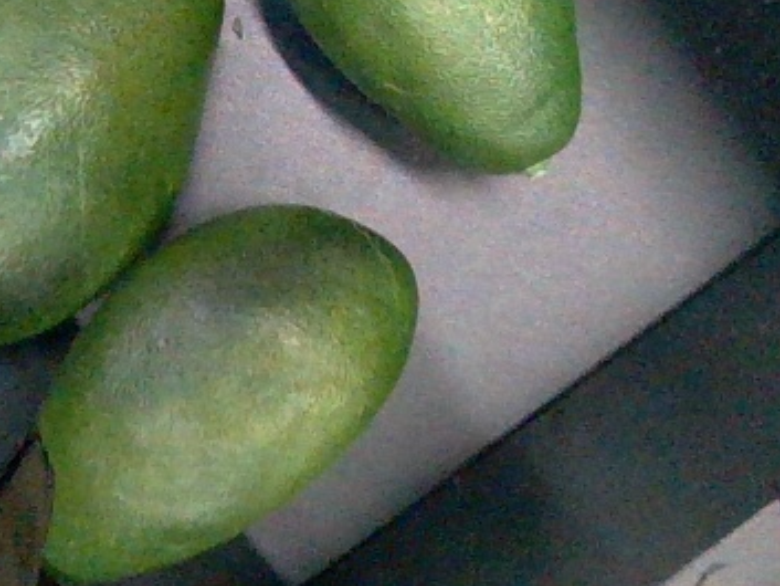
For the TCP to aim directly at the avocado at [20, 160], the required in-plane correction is 0.059 metres to the left and 0.008 metres up.
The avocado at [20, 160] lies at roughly 0.149 metres from the camera.
